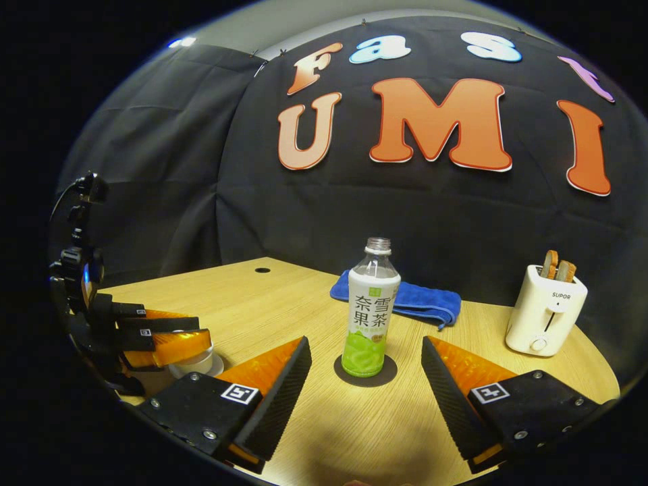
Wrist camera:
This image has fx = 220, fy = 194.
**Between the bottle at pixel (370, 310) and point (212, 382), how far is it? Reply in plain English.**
A string stretched from point (212, 382) to the bottle at pixel (370, 310) would measure 7.0 inches.

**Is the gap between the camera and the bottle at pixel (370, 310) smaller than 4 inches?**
no

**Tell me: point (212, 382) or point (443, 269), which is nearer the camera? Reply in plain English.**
Of point (212, 382) and point (443, 269), the lower depth value goes to point (212, 382).

